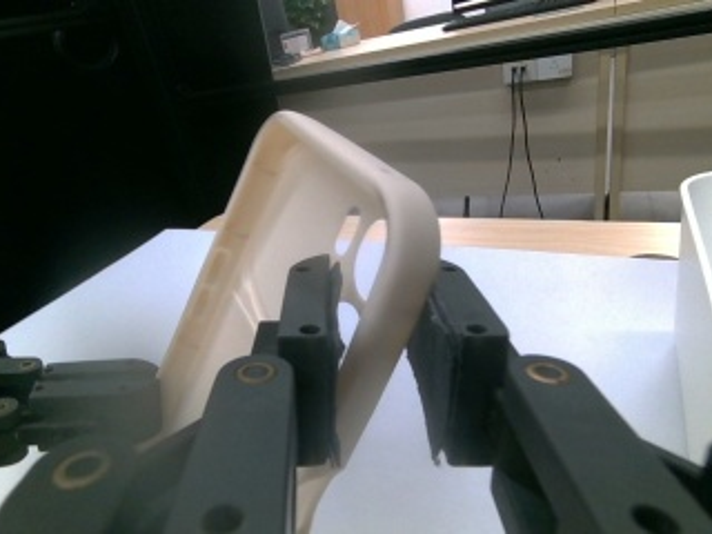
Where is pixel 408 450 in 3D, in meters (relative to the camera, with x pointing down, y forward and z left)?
(0.097, 0.257, -0.027)

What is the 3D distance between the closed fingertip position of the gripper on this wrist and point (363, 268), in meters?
0.322

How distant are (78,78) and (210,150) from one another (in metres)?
0.411

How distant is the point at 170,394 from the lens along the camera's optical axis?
0.580 feet

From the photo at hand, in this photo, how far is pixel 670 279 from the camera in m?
0.336

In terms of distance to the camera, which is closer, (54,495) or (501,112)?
(54,495)

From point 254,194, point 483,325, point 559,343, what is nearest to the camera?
point 483,325

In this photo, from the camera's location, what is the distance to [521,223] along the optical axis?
1.612 feet

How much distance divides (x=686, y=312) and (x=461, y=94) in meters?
1.326

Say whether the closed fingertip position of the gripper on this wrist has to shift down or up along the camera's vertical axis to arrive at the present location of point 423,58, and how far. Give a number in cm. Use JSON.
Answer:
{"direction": "up", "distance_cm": 47.2}

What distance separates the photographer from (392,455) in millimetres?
256

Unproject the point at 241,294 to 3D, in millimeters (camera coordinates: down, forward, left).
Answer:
(11, 196, 47)

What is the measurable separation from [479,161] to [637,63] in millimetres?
464

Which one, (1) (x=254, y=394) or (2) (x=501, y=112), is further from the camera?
(2) (x=501, y=112)

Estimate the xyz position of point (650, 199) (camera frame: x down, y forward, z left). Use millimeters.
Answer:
(-191, 1399, -826)

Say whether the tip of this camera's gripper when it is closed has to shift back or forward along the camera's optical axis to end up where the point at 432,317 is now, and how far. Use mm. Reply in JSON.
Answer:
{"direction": "back", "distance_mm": 27}

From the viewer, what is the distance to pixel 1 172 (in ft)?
3.839

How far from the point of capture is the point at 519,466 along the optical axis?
69mm

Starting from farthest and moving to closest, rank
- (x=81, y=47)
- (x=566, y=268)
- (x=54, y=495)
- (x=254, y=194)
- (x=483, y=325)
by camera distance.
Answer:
(x=81, y=47) → (x=566, y=268) → (x=254, y=194) → (x=483, y=325) → (x=54, y=495)

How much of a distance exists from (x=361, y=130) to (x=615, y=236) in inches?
51.07

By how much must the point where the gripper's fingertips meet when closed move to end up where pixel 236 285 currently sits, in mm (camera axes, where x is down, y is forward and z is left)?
(2, 84, 51)

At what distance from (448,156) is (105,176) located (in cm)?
106.5

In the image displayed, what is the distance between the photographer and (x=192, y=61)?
4.508ft

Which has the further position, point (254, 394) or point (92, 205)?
point (92, 205)

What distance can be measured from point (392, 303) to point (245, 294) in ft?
0.390

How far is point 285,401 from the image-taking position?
0.063m

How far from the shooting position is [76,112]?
1.333 metres
